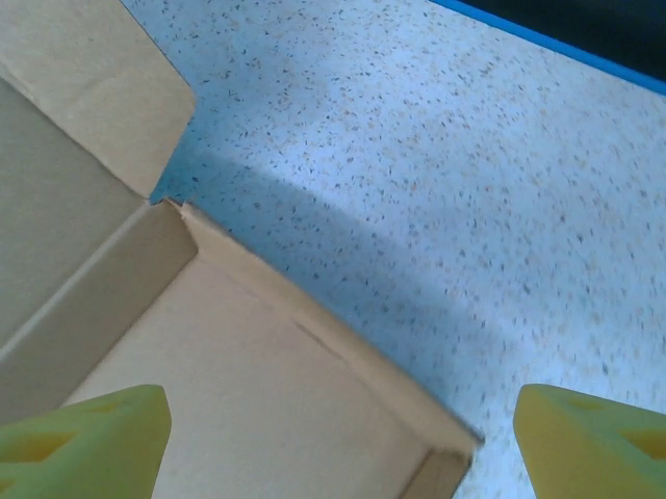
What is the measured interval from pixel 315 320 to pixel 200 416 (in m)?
0.077

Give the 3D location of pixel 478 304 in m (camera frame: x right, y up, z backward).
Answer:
(0.079, -0.028, -0.223)

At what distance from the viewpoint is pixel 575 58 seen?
0.897ft

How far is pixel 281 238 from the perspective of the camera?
9.00 inches

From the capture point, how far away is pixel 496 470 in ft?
0.663

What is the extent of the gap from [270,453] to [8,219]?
0.151m

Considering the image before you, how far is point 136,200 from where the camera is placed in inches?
6.94

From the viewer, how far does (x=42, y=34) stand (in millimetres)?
132

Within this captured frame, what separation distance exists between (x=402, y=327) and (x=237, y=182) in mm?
124

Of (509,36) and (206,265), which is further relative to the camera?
(509,36)

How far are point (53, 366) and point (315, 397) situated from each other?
12.3 cm

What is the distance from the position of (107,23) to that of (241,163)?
108 mm

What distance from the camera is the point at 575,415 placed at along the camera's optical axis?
73 millimetres

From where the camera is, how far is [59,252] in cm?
16.2

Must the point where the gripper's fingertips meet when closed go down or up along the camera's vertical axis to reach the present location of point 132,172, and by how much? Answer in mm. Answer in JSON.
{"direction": "up", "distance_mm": 68}

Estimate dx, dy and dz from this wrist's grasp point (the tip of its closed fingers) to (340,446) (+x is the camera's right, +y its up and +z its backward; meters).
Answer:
(0.002, -0.062, -0.110)

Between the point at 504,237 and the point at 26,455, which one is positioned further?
the point at 504,237

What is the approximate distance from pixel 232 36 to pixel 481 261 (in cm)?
21.0

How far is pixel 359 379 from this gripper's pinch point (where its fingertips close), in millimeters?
121

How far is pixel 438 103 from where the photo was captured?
0.834ft

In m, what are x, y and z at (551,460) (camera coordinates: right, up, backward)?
(0.042, -0.040, -0.079)

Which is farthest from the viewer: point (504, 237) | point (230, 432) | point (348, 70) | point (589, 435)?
point (348, 70)

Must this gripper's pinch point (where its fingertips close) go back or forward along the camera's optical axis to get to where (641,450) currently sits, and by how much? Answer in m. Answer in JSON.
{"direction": "back", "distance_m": 0.026}

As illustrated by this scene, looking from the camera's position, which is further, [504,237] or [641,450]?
[504,237]

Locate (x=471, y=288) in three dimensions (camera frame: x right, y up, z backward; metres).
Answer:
(0.076, -0.019, -0.225)

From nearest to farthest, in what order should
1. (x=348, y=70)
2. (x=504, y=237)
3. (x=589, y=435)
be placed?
1. (x=589, y=435)
2. (x=504, y=237)
3. (x=348, y=70)

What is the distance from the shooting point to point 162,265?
20.5 centimetres
